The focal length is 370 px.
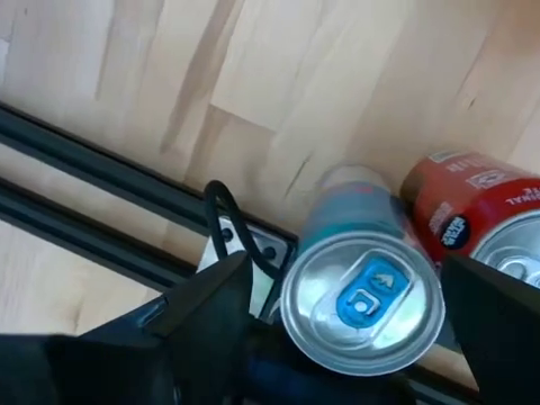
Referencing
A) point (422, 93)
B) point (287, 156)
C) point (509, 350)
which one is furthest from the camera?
point (287, 156)

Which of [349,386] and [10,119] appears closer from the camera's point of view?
[349,386]

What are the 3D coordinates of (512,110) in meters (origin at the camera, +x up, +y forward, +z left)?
(0.056, 0.209, -0.148)

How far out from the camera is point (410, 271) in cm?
11.1

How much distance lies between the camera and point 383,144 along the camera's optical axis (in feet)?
0.754

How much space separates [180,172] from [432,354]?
0.738ft

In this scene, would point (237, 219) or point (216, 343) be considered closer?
point (216, 343)

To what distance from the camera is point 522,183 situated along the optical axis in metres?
0.122

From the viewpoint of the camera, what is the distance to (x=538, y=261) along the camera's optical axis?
111 mm

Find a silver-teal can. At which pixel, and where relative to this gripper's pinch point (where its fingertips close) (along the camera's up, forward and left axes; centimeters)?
[361, 294], offset (-1.0, 0.8, -1.0)

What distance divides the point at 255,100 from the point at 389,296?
0.166m

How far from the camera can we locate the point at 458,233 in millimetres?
125

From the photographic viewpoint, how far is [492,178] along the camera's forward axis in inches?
5.30

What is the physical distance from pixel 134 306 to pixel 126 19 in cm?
20.4

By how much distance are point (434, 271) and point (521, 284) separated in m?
0.034

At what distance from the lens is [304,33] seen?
0.732 ft

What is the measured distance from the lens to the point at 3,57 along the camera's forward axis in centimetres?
26.7

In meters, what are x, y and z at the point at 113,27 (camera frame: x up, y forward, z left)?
(0.114, 0.246, 0.101)
